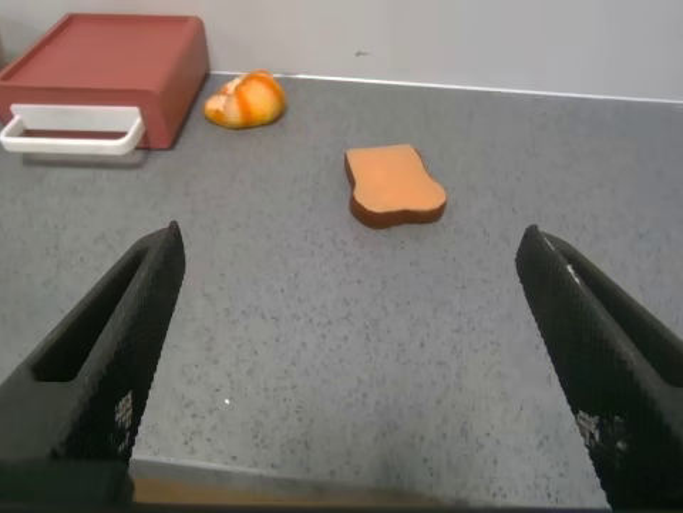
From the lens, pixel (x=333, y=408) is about 33.6 centimetres away.
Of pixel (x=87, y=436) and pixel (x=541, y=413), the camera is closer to pixel (x=87, y=436).
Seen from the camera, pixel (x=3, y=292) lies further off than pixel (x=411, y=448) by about 7.7 centimetres.
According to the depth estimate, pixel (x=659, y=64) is 64.1 centimetres from the camera.
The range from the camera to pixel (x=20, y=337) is 36.6 centimetres.
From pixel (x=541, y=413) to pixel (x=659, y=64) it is 55.4 centimetres.
